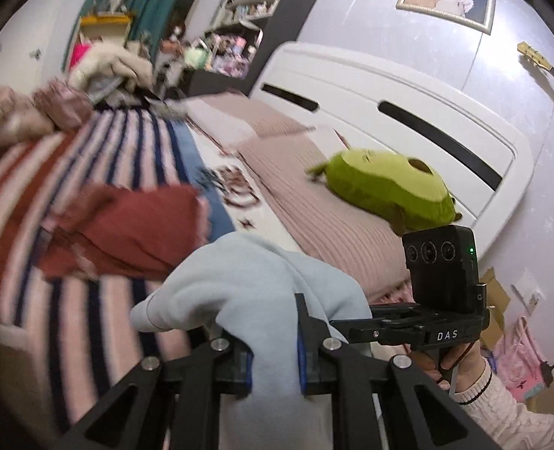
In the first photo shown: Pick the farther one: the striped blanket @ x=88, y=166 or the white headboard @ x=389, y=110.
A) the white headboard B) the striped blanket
A) the white headboard

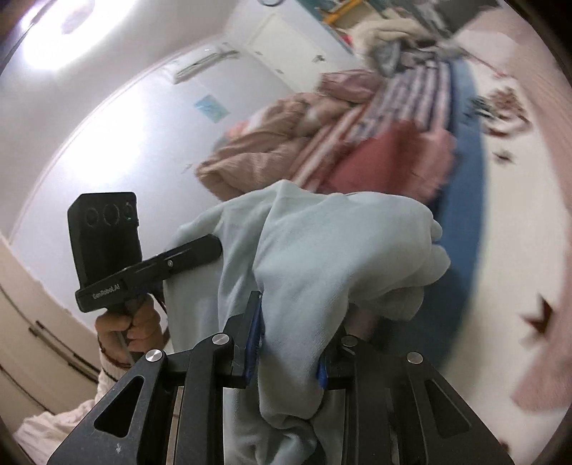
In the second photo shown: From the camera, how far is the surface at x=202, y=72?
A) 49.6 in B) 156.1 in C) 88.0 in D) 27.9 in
C) 88.0 in

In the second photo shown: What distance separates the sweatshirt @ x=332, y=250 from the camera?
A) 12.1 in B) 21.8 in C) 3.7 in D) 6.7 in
C) 3.7 in

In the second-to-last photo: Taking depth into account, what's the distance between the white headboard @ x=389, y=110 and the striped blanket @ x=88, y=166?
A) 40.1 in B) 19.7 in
A) 40.1 in

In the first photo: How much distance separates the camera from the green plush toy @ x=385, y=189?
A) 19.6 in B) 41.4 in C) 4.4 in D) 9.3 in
A) 19.6 in

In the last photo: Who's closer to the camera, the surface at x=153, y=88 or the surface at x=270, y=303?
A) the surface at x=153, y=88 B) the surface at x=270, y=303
B) the surface at x=270, y=303

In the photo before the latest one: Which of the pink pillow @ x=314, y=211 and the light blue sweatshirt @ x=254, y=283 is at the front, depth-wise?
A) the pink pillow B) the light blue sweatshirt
B) the light blue sweatshirt

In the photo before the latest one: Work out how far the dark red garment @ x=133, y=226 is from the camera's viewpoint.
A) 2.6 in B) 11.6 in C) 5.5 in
B) 11.6 in

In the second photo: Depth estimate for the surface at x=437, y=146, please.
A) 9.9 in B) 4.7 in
A) 9.9 in

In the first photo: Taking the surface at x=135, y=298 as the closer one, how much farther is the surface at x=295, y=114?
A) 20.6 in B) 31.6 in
B) 31.6 in

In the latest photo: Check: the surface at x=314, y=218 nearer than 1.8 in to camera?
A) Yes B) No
B) No

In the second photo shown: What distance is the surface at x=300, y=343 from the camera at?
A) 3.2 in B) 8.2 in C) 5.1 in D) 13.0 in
A) 3.2 in

